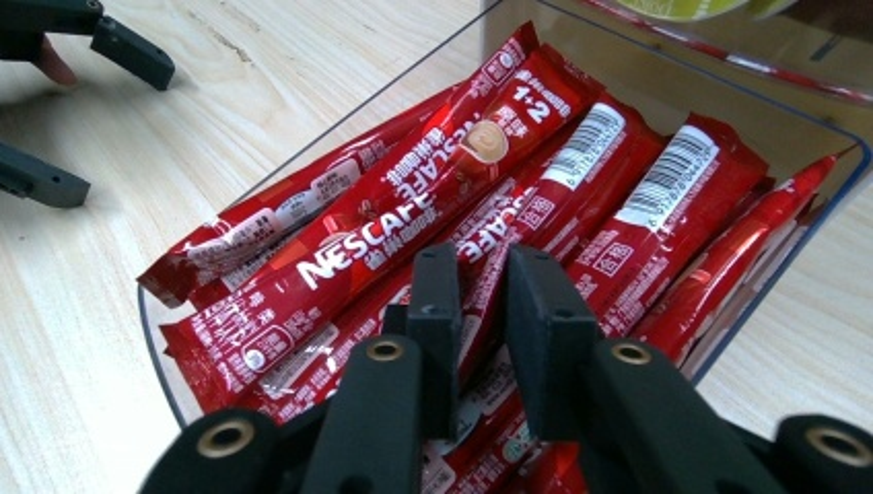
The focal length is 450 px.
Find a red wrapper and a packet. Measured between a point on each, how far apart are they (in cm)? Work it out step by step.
Red wrapper: pixel (705, 173), depth ≈ 11.6 cm
Packet: pixel (258, 221), depth ≈ 12.6 cm
Difference in the image plane ≈ 12.1 cm
Depth difference = 12.6 - 11.6 = 1.0 cm
Distance = √(difference in the image plane² + depth difference²) = √(12.1² + 1.0²) = 12.1 cm
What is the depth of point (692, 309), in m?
0.099
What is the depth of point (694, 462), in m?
0.046
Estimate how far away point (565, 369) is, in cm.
7.0
